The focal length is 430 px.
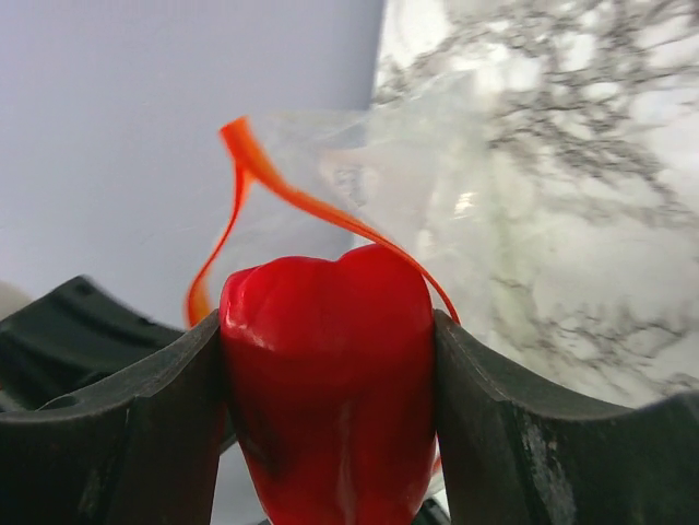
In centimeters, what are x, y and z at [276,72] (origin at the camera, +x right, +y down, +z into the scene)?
(-9.2, -23.4, 52.0)

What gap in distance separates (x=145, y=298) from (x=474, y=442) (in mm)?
529

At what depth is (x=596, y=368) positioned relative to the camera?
0.784 ft

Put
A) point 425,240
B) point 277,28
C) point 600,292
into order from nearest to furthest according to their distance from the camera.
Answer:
point 600,292
point 425,240
point 277,28

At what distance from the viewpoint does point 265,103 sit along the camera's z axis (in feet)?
1.721

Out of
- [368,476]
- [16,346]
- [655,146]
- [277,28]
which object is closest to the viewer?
[368,476]

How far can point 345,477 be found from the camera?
0.124m

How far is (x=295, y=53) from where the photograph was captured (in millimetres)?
521

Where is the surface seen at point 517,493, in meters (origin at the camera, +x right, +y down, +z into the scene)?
(0.026, 0.037, 0.068)

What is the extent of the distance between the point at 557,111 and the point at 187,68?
1.330ft

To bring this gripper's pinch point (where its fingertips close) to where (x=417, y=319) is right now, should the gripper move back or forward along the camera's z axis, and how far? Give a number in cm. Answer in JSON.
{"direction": "back", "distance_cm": 2.5}

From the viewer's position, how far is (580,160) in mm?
252

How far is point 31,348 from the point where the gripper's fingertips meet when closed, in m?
0.122

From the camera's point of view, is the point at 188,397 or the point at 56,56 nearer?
the point at 188,397

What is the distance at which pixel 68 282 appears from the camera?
0.653 feet

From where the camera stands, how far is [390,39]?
0.475 meters

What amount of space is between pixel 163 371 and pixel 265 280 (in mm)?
39

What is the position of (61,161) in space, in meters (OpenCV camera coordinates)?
(-0.319, -0.113, 0.465)

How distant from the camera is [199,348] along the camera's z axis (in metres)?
0.107

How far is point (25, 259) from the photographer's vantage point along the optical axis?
477 millimetres

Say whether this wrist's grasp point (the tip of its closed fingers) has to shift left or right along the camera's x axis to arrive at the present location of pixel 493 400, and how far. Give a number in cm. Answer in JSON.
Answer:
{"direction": "right", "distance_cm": 3.2}

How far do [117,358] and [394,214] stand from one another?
0.936ft

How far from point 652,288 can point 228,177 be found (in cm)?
45.8

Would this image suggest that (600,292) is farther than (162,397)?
Yes

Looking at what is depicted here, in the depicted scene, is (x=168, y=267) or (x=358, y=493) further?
(x=168, y=267)

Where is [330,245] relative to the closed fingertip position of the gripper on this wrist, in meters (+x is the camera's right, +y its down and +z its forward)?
(-0.025, -0.047, 0.452)

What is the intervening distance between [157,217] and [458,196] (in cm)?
36.0
